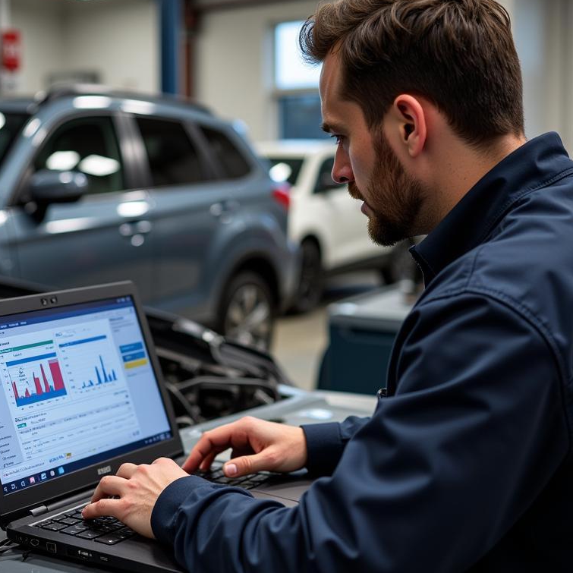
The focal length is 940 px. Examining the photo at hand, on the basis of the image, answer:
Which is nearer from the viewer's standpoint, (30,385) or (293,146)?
(30,385)

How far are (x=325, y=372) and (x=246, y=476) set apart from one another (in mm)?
2283

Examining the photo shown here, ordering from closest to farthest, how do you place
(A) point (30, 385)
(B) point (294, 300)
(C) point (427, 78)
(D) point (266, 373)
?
(C) point (427, 78)
(A) point (30, 385)
(D) point (266, 373)
(B) point (294, 300)

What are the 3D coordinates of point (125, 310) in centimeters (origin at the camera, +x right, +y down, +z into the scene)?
(-27, 4, 160)

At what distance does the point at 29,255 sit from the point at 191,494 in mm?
3103

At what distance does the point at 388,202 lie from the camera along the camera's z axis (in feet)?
4.03

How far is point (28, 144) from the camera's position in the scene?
13.7 feet

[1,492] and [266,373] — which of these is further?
[266,373]

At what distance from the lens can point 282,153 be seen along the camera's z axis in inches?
335

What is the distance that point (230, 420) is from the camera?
1.82 m

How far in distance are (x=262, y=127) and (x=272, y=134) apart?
0.16 m

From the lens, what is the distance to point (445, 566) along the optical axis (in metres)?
0.95

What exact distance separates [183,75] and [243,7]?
128cm

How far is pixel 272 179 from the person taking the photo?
578 cm

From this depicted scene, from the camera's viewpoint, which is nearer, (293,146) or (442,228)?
(442,228)

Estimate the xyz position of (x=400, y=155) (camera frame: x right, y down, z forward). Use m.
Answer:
(0.14, -0.16, 1.19)

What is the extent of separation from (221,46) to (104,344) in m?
11.7

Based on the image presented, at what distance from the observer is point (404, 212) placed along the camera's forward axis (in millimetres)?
1225

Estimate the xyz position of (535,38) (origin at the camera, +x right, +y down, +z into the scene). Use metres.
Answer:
(2.58, -2.58, 9.87)

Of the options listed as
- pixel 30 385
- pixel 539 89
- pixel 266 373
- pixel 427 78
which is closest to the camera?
pixel 427 78

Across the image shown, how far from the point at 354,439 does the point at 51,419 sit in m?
0.57

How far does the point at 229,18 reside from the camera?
1256 centimetres

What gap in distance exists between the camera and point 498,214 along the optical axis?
1132 millimetres
